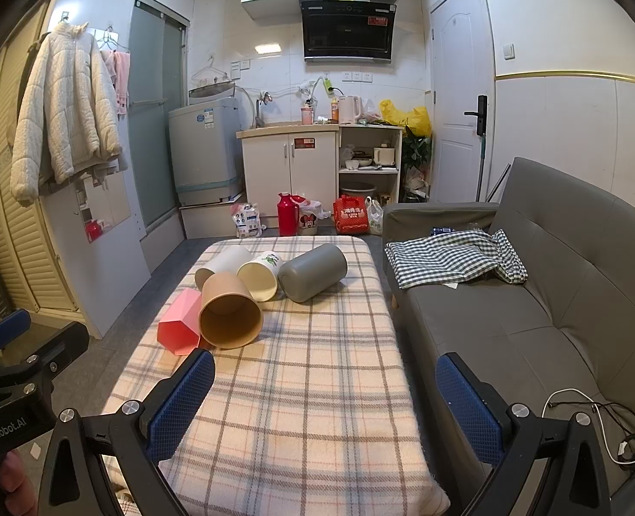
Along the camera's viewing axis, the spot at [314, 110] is 80 inches out.
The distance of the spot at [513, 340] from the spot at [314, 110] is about 86 inches.
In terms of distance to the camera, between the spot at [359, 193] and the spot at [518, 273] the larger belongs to the spot at [359, 193].
